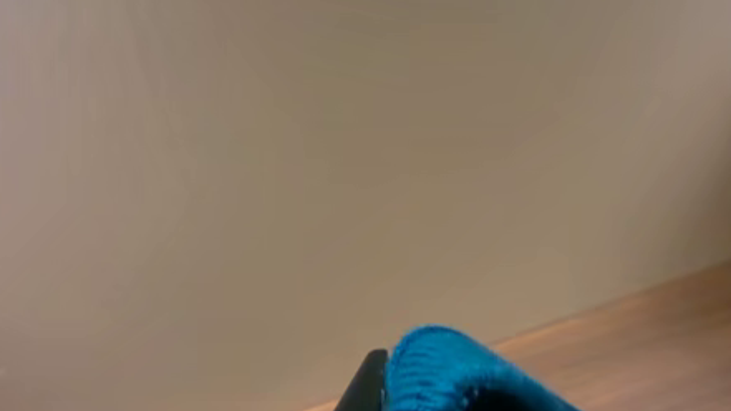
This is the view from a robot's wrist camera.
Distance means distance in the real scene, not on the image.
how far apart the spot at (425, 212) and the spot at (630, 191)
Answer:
35.1 centimetres
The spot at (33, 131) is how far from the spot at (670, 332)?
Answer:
I'd say 94.0 centimetres.
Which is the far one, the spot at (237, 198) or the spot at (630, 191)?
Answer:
It would be the spot at (630, 191).
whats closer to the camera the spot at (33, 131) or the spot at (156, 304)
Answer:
The spot at (33, 131) sits closer.
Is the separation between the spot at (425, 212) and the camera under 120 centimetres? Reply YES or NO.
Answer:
YES
